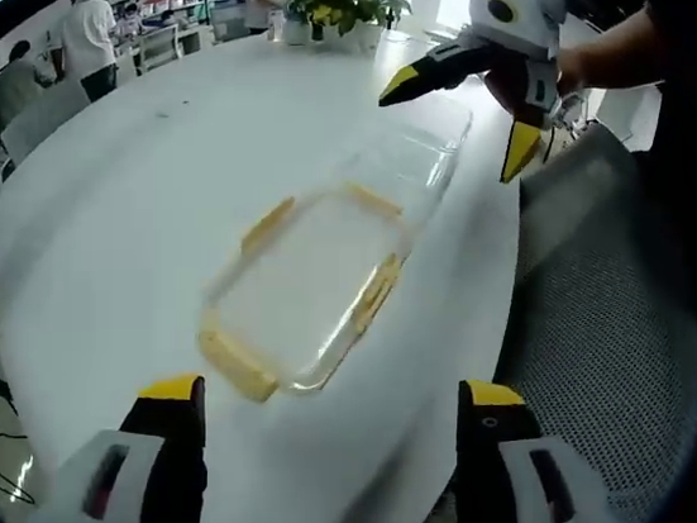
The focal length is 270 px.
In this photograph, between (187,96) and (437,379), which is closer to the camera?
(437,379)

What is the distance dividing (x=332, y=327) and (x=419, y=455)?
4.43 inches

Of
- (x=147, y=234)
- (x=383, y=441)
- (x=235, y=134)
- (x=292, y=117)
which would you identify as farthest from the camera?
(x=292, y=117)

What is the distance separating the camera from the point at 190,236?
217 mm

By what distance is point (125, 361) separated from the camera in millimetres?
145

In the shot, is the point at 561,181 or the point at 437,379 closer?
the point at 437,379

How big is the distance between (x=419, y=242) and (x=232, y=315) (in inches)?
6.77

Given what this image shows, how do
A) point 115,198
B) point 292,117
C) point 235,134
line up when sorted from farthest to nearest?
point 292,117 > point 235,134 > point 115,198

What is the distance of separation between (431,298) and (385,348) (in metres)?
0.059

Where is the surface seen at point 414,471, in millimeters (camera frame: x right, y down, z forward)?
(46, 140, 134)

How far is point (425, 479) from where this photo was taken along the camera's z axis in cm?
13.1

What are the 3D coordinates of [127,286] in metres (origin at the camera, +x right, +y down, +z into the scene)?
(-0.198, 0.024, 0.179)

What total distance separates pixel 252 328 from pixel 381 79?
1.955ft

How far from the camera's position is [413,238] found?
0.243 meters

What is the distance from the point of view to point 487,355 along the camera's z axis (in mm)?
186

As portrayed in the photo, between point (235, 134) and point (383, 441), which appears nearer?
point (383, 441)

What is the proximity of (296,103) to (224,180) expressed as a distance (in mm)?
223

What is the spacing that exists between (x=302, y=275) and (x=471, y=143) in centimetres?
35.8

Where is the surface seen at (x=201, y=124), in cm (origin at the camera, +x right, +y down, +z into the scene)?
(-22.9, -21.5, 33.6)

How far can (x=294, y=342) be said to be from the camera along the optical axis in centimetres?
17.8

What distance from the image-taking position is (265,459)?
13.0cm

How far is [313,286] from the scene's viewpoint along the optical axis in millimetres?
204

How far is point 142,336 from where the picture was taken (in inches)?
6.27
